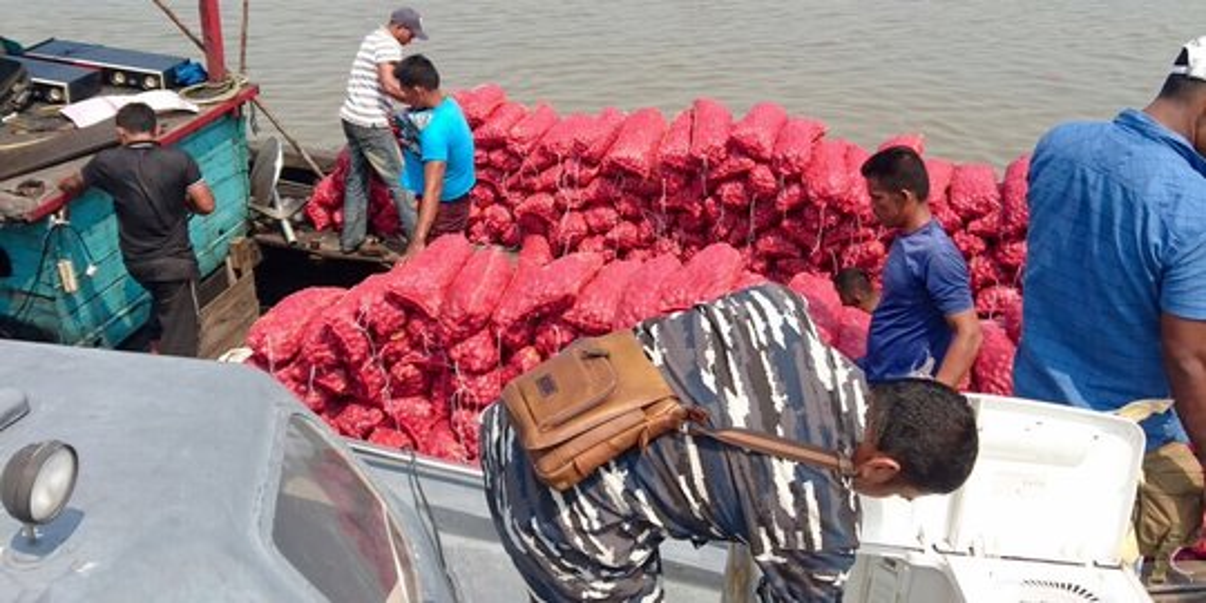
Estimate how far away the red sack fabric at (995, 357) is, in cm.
419.9
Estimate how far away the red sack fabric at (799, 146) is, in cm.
562.9
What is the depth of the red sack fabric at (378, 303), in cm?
446.1
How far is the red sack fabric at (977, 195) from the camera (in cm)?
559.0
